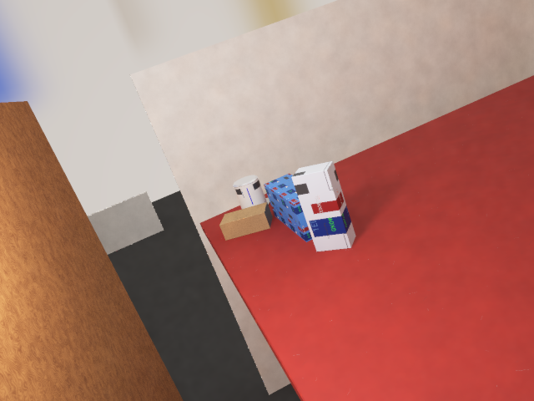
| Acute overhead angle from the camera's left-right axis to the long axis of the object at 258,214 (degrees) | 6 |
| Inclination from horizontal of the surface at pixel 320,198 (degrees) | 90 |
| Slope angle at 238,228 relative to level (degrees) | 90 |
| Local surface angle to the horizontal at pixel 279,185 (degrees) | 0 |
